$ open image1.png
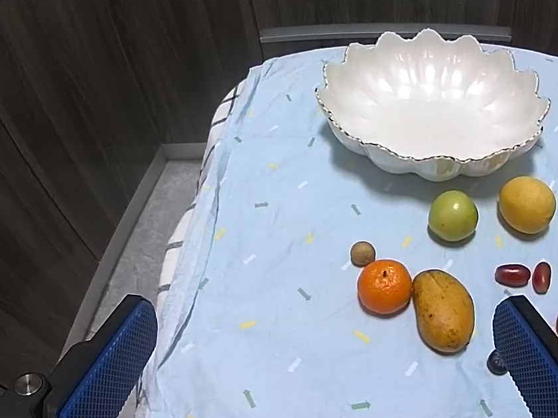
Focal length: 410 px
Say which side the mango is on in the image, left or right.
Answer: right
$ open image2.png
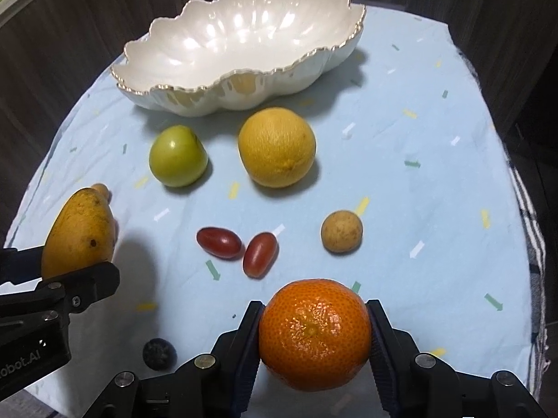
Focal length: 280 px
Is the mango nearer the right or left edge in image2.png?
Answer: left
